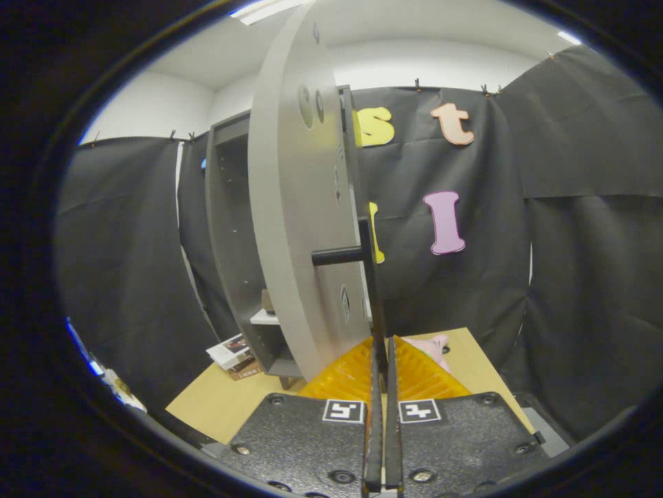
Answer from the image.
Question: Tell me the distance from the viewpoint to the spot at (436, 187).
A: 857 millimetres B: 314 millimetres C: 519 millimetres D: 1415 millimetres
Answer: A

Question: Please tell me whether the spot at (516, 374) or the grey shoe cabinet @ (230, 227) is farther from the camera.
A: the spot at (516, 374) B: the grey shoe cabinet @ (230, 227)
Answer: A

Question: Given 500 millimetres, is the pink soft shoe @ (434, 346) nearer the camera than that?
A: No B: Yes
Answer: A

Question: How far away from the viewer does the spot at (300, 377) sit?
A: 544 millimetres B: 1702 millimetres C: 1163 millimetres D: 795 millimetres
Answer: A

Question: how much further is the spot at (194, 198) than the spot at (275, 351) from the cam
A: 261 millimetres B: 449 millimetres C: 88 millimetres D: 152 millimetres
Answer: B

Question: camera to the spot at (503, 196) distance pls
A: 1221 millimetres B: 2993 millimetres C: 1911 millimetres D: 780 millimetres
Answer: D

